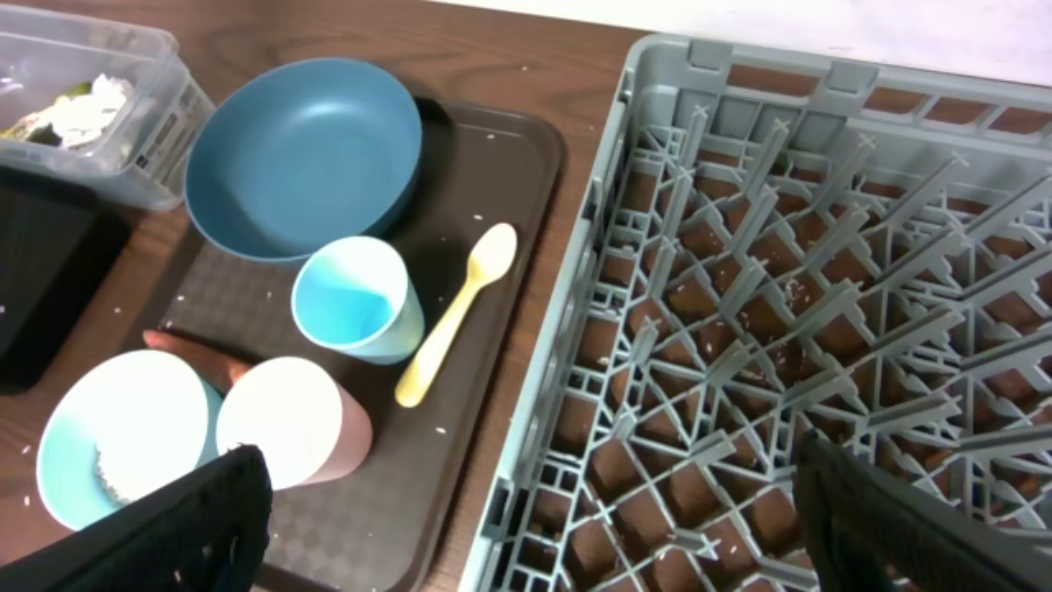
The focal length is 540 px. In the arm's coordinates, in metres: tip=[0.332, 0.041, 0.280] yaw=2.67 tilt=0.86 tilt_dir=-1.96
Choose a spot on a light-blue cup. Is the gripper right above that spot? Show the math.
Light-blue cup: pixel (355, 305)
Spot straight below the gripper: (565, 523)
Offset right in the image ≈ -0.145 m
Offset up in the image ≈ 0.144 m
Image right, in the arm's axes = (cos(yaw), sin(yaw)) = (cos(2.67), sin(2.67)) = (-0.891, 0.454)
Image up, in the arm's axes = (-sin(yaw), cos(yaw)) = (-0.454, -0.891)
Move = offset right × image right + offset up × image up = -0.145 × (-0.891, 0.454) + 0.144 × (-0.454, -0.891) = (0.064, -0.194) m
Target = tip + move = (0.332, 0.041) + (0.064, -0.194) = (0.396, -0.153) m
Length of the move = √(0.064² + (-0.194)²) = 0.204 m
Lined up (within 0.02 m)? 0.204 ≥ 0.02, so no
